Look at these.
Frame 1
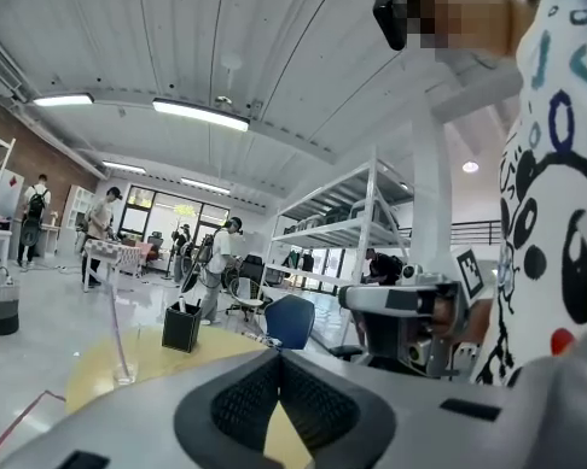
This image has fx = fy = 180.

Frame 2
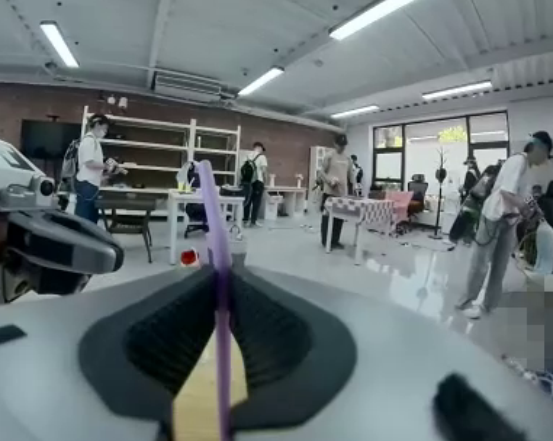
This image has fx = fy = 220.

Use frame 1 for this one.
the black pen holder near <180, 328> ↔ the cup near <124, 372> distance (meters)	0.20
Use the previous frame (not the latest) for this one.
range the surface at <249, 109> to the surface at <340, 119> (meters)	1.18
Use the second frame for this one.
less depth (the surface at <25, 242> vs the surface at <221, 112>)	surface at <25, 242>
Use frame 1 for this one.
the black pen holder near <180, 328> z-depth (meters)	0.41
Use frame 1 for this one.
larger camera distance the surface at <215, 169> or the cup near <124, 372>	surface at <215, 169>
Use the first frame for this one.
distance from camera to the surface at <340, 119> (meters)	2.17
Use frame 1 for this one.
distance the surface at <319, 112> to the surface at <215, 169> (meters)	2.78
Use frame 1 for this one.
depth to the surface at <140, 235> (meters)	4.40
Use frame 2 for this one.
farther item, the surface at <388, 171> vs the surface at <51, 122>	surface at <388, 171>
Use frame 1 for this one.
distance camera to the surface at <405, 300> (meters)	0.17
